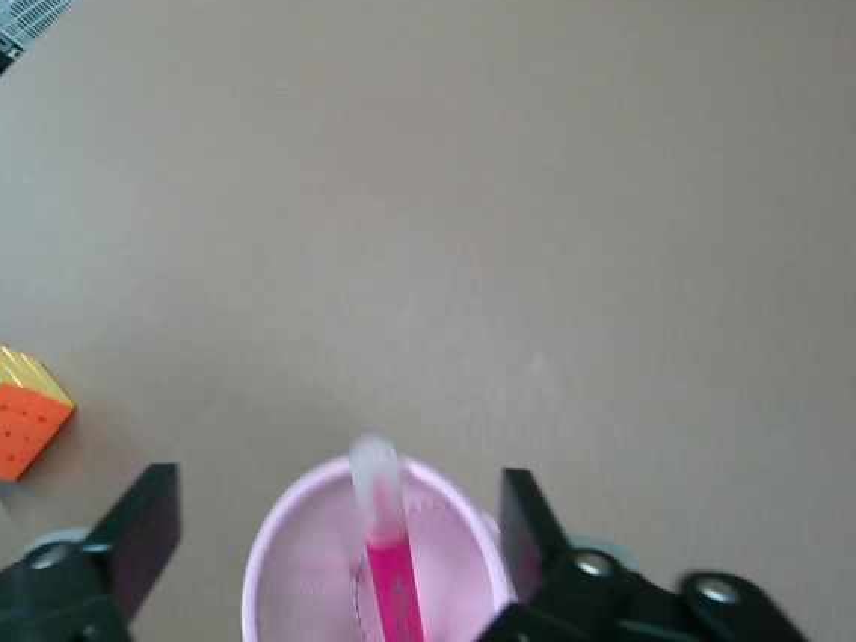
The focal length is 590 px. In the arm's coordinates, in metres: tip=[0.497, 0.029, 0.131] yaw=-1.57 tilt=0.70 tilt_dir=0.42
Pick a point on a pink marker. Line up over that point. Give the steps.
Pink marker: pixel (388, 561)
Where the gripper would land: (383, 526)
Error right in the image: about -0.002 m
Error up in the image: about -0.009 m
Image right, in the arm's axes = (cos(yaw), sin(yaw)) = (cos(-1.57), sin(-1.57)) = (0.001, -1.000)
Image up, in the arm's axes = (-sin(yaw), cos(yaw)) = (1.000, 0.001)
Move = error right * image right + error up * image up = -0.002 * (0.001, -1.000) + (-0.009) * (1.000, 0.001) = (-0.009, 0.002) m
New position = tip + move = (0.497, 0.029) + (-0.009, 0.002) = (0.488, 0.031) m
Distance to move = sqrt((-0.009)^2 + 0.002^2) = 0.009 m
Lined up before moving (within 0.02 m)? 0.009 < 0.02, so yes
